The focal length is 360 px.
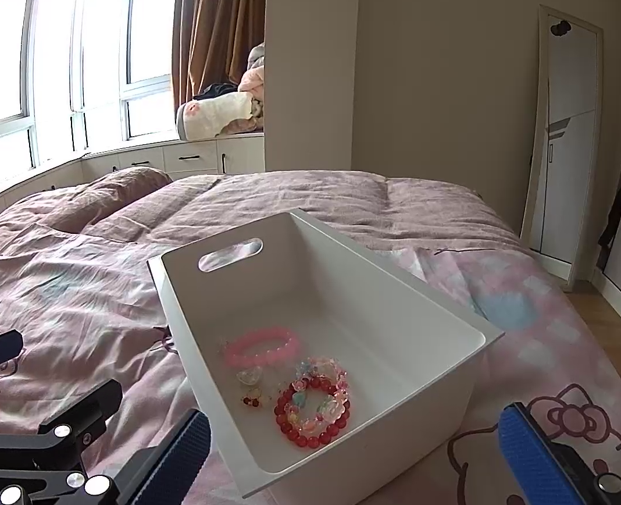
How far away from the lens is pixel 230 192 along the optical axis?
87.4cm

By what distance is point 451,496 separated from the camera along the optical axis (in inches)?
7.20

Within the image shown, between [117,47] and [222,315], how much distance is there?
2995mm

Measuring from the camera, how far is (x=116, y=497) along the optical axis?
0.201ft

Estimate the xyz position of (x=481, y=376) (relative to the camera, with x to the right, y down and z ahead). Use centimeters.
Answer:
(14.5, 10.4, 26.7)

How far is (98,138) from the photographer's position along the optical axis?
8.614 feet

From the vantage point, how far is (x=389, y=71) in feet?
4.518

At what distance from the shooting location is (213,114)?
179.2 cm

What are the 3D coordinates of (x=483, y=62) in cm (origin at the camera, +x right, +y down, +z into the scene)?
(71.6, -87.4, 128.6)

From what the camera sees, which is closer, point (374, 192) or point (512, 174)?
point (374, 192)

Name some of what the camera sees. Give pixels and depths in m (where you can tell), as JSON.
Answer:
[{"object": "standing mirror", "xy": [566, 140]}, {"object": "white plastic bin", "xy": [356, 320], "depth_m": 0.346}, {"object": "brown curtain", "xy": [217, 18], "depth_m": 1.938}, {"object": "red bead bracelet", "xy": [313, 413]}, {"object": "pink bead bracelet", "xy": [261, 347]}, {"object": "pink Hello Kitty duvet", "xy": [482, 491], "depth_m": 0.179}]

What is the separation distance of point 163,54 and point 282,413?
2.830 metres

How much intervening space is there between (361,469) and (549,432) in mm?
151

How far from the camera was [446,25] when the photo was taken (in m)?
1.251

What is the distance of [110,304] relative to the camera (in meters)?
0.433

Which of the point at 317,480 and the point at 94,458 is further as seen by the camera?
the point at 94,458

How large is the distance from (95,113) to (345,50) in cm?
238.5
